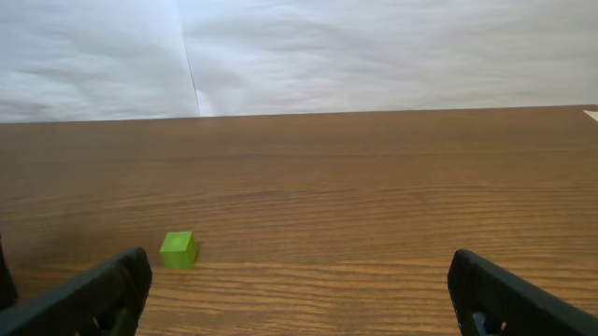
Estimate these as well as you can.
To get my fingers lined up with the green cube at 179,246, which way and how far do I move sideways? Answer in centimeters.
12.3 centimeters left, roughly.

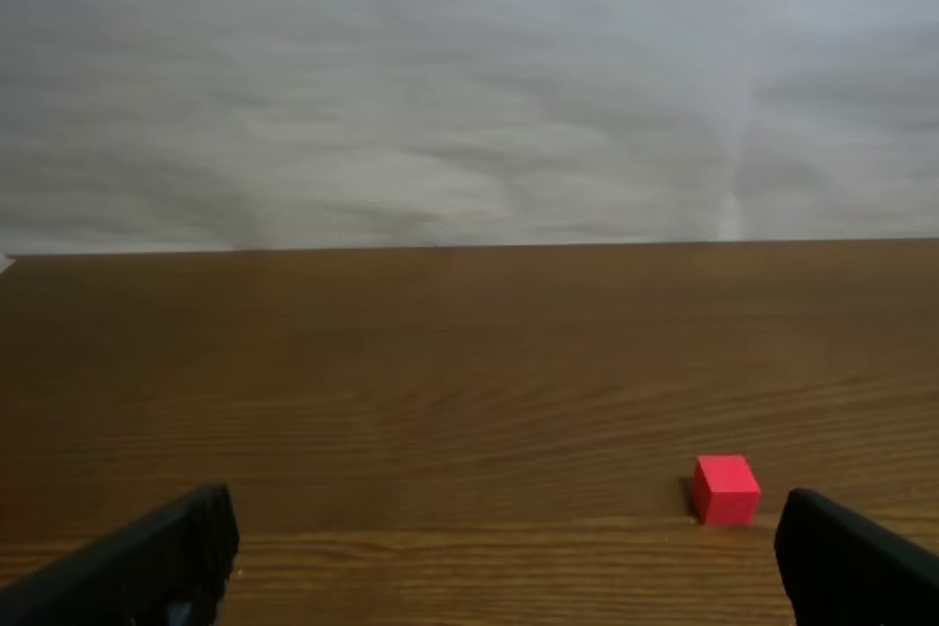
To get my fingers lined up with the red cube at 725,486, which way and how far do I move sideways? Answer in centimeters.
11.0 centimeters right, roughly.

